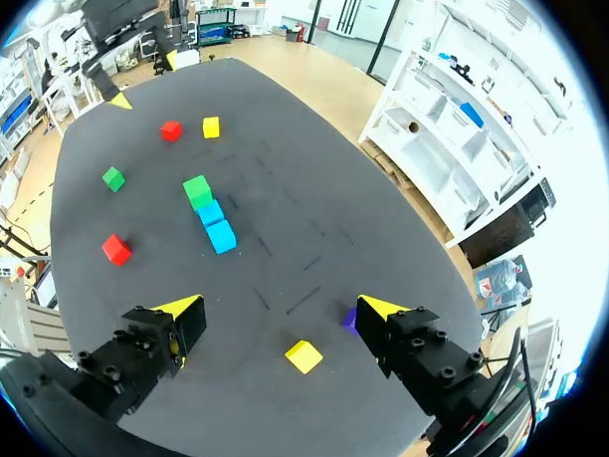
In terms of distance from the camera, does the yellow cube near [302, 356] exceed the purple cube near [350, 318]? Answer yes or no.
no
